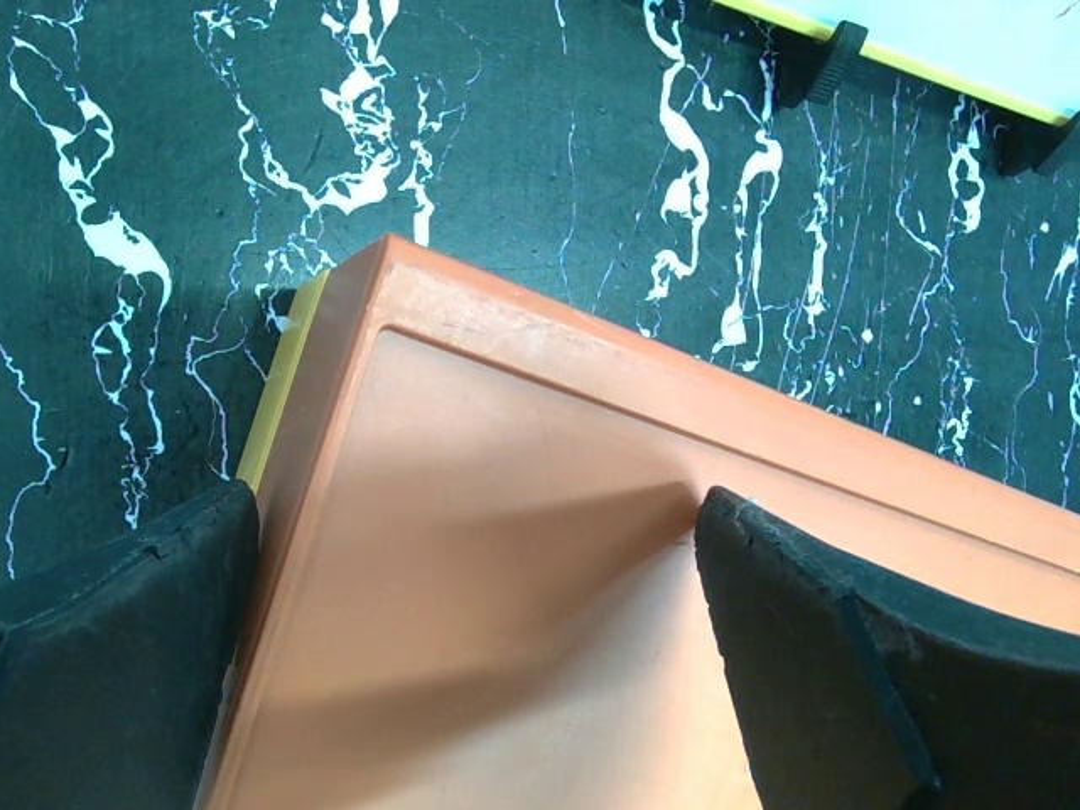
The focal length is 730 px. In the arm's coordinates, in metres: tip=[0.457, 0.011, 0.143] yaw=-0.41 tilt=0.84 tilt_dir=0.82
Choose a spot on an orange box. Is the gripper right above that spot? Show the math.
Orange box: pixel (496, 446)
Spot straight below the gripper: (474, 498)
Error right in the image: about -0.001 m
Error up in the image: about 0.013 m
Image right, in the arm's axes = (cos(yaw), sin(yaw)) = (cos(-0.41), sin(-0.41)) = (0.917, -0.399)
Image up, in the arm's axes = (-sin(yaw), cos(yaw)) = (0.399, 0.917)
Move = error right * image right + error up * image up = -0.001 * (0.917, -0.399) + 0.013 * (0.399, 0.917) = (0.004, 0.012) m
Goal = tip + move = (0.457, 0.011) + (0.004, 0.012) = (0.461, 0.023) m
Distance to move = sqrt(0.004^2 + 0.012^2) = 0.013 m
Lined up (within 0.02 m)? 0.013 < 0.02, so yes
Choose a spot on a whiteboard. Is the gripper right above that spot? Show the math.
Whiteboard: pixel (1048, 58)
Spot straight below the gripper: (474, 498)
Error right in the image: about 0.293 m
Error up in the image: about 0.156 m
Image right, in the arm's axes = (cos(yaw), sin(yaw)) = (cos(-0.41), sin(-0.41)) = (0.917, -0.399)
Image up, in the arm's axes = (-sin(yaw), cos(yaw)) = (0.399, 0.917)
Move = error right * image right + error up * image up = 0.293 * (0.917, -0.399) + 0.156 * (0.399, 0.917) = (0.331, 0.026) m
Goal = tip + move = (0.457, 0.011) + (0.331, 0.026) = (0.788, 0.037) m
Distance to move = sqrt(0.331^2 + 0.026^2) = 0.332 m
Lined up (within 0.02 m)? 0.332 >= 0.02, so no
